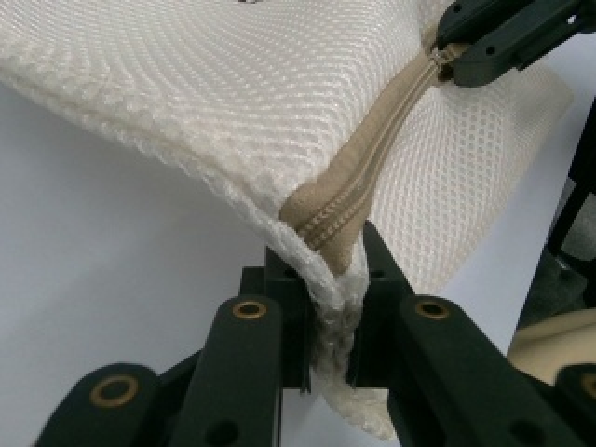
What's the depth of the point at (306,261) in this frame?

7.8 centimeters.

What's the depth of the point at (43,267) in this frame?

10.4 centimeters.

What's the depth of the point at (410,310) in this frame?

6.8 centimeters.

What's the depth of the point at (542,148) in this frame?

23.1 centimeters.

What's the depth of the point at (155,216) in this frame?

12.2 centimeters.

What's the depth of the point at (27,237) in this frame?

10.5 centimeters.

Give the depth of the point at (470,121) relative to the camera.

18.8 centimeters.

